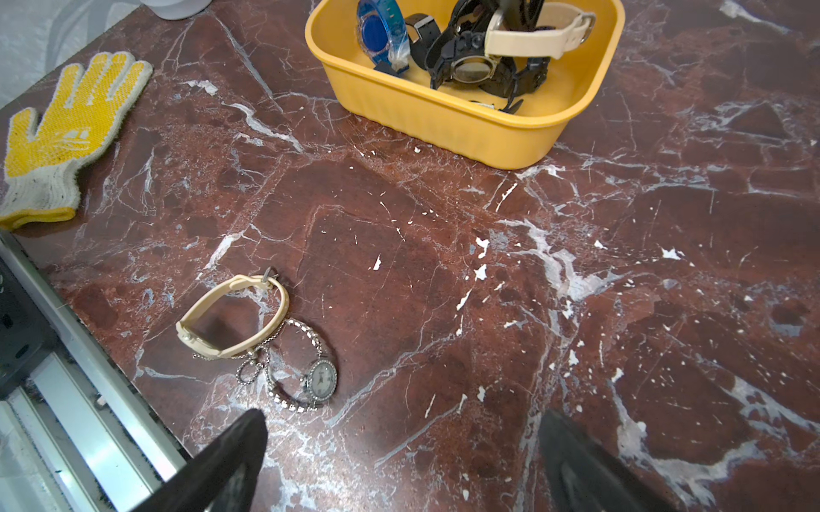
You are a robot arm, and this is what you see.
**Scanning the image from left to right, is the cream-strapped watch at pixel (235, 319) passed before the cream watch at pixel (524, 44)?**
yes

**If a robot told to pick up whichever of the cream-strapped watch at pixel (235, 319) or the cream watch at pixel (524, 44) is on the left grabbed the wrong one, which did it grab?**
the cream watch

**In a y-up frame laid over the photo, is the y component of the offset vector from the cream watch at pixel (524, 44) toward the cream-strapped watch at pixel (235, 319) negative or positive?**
negative

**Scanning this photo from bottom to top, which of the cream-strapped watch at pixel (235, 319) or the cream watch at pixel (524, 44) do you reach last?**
the cream watch

